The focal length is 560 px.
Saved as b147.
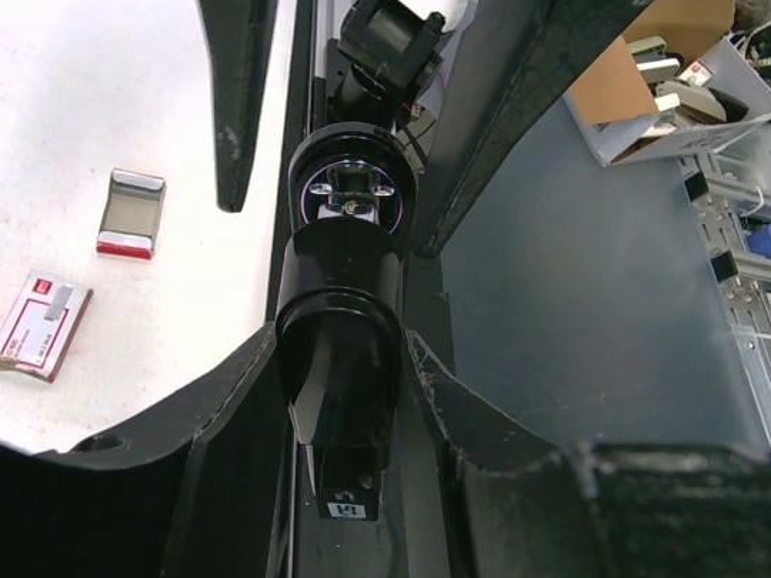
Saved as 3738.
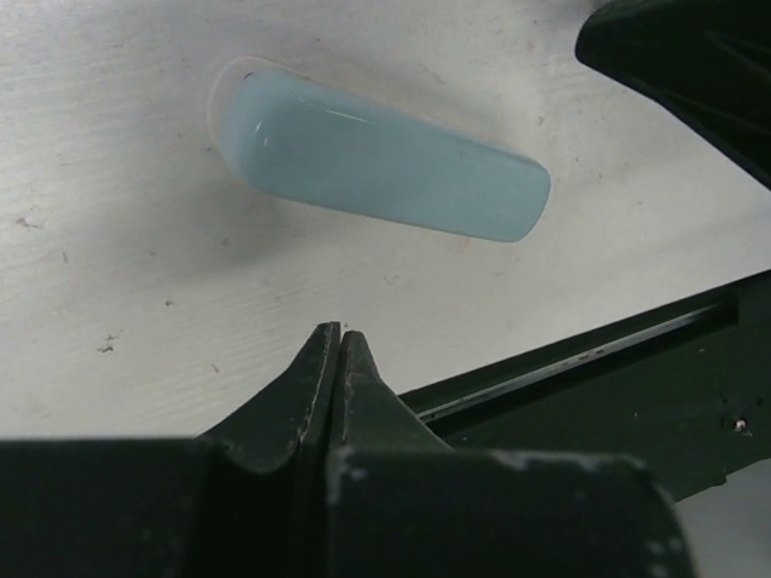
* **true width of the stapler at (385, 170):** 2.9 cm
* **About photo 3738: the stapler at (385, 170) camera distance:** 14.5 cm
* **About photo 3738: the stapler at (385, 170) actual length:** 10.7 cm
